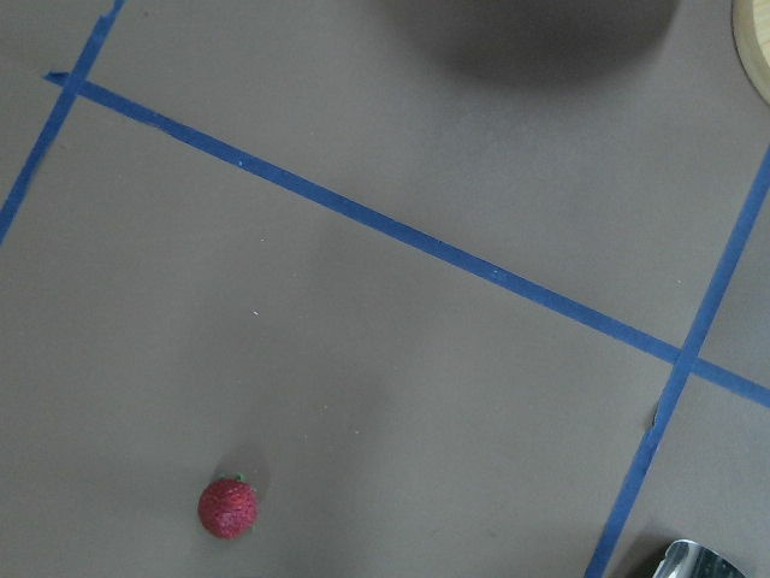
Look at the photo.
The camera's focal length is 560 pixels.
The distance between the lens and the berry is 0.293 m.
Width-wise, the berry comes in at 0.032 m.
